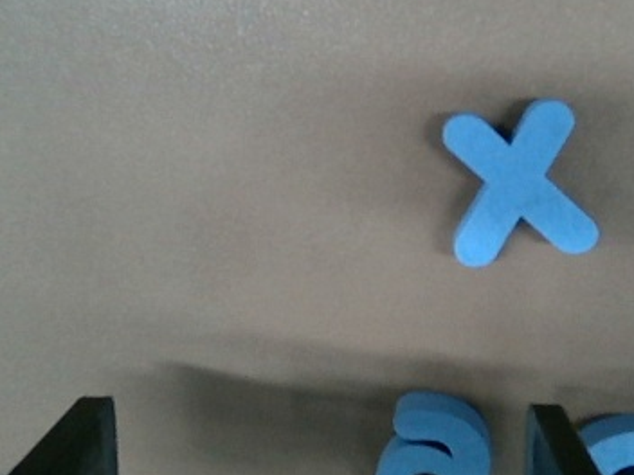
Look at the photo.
Between the point at [631, 116] and the point at [116, 110], which is further from where the shot was taken?
=> the point at [116, 110]
What's the camera's distance to the point at [480, 76] (inches)?
=> approx. 5.6 in
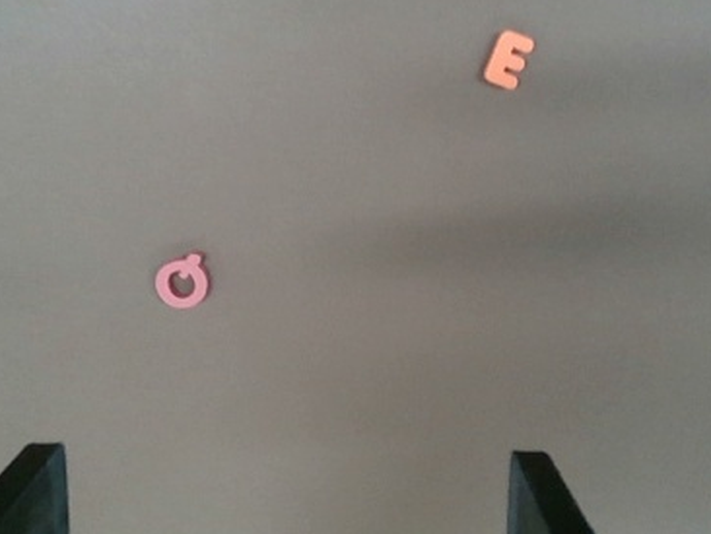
Between the point at [117, 523] and the point at [410, 51], which is further from where the shot was taken?
=> the point at [117, 523]
What's the camera's distance to the point at [684, 82] (inches)?
=> approx. 18.0 in
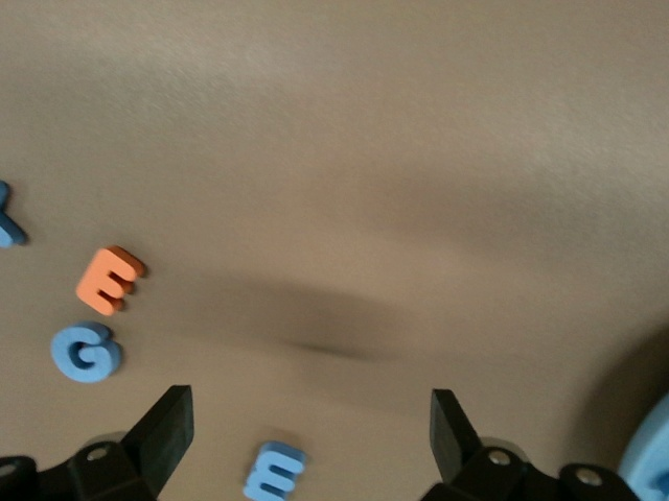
Between the point at [649, 219] and the point at [229, 485], which is further from where the shot was taken?
=> the point at [229, 485]
What's the camera's distance to the point at [315, 358] (inches)?
=> approx. 8.0 in
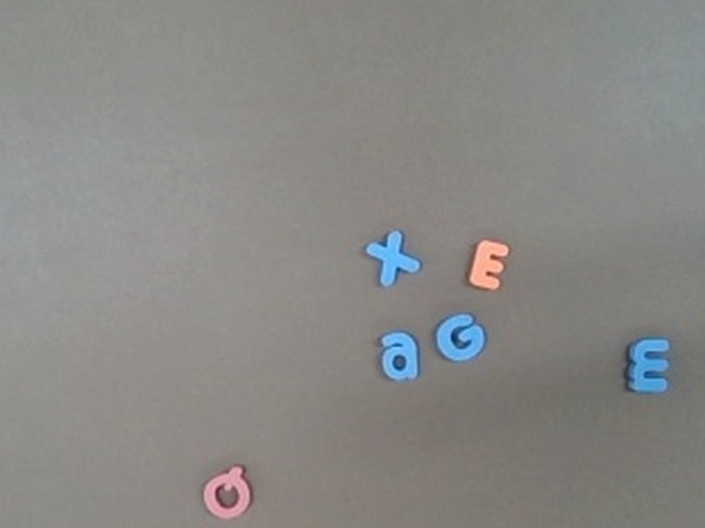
What's the camera's distance to the point at [198, 350] (inches)?
=> approx. 24.4 in
